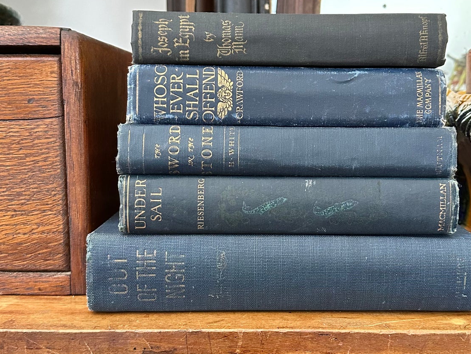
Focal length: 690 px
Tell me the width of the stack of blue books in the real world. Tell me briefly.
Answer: It measures about 20.1 cm.
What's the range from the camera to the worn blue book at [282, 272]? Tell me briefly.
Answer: It's roughly 41.5 cm from the lens.
